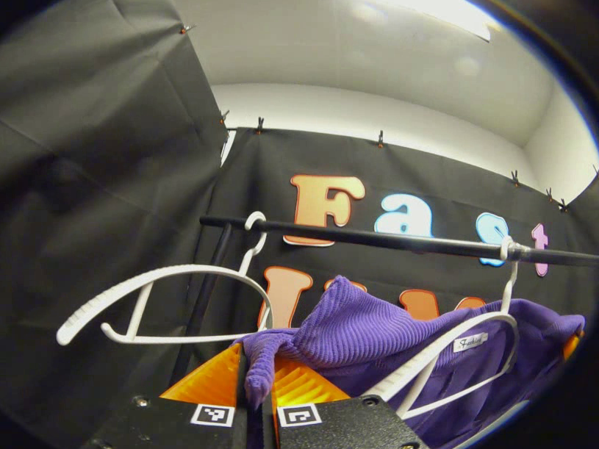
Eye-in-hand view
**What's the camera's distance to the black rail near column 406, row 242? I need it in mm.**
approximately 223 millimetres

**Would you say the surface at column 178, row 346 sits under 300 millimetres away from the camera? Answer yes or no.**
no

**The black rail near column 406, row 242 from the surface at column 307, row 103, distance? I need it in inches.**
approximately 74.1 inches

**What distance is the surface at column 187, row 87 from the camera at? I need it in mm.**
approximately 599 millimetres

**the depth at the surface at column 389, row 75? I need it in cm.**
approximately 148.1 centimetres

